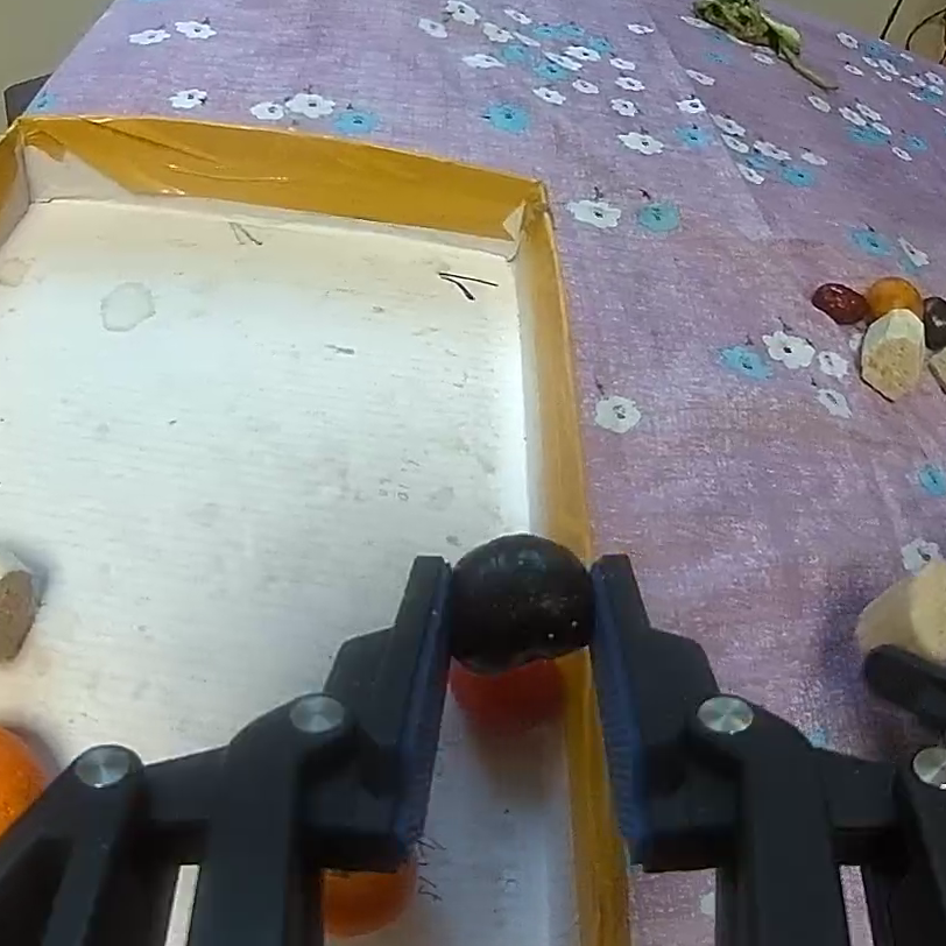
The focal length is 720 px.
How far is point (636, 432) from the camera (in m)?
0.265
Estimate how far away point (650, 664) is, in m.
0.089
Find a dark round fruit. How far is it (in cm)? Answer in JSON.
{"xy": [517, 590], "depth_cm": 11.0}
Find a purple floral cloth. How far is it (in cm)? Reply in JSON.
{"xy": [763, 491], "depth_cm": 26.0}
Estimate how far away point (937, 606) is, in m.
0.180
